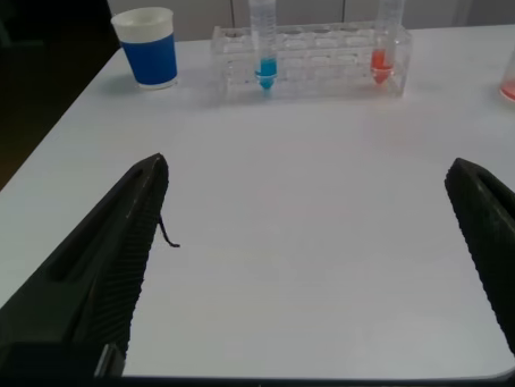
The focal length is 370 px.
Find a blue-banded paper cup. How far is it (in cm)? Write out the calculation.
Location: (144, 24)
Opposite edges: (141, 8), (147, 88)
Span in pixels = √((147 − 141)² + (88 − 8)²) = 80 px
True span ≈ 10.5 cm
Depth = focal length × true span / span in pixels = 370 × 10.5 / 80 = 48.6 cm
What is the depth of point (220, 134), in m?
0.416
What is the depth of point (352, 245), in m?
0.285
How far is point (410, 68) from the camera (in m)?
0.526
